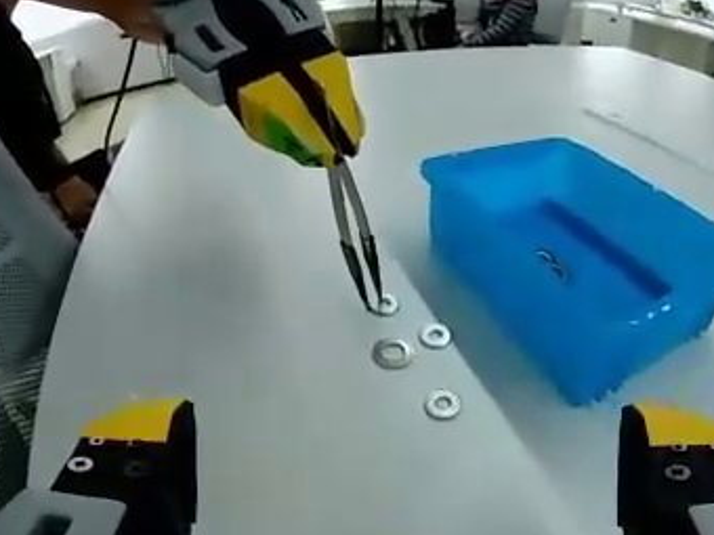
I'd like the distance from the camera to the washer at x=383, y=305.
23.6 cm

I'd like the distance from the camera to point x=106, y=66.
358.4 cm

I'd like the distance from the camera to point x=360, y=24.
223.6 cm

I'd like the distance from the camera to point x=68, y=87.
333.0 cm

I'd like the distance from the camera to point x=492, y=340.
20.9 cm

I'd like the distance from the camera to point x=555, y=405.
17.3 cm

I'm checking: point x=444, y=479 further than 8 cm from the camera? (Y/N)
Y

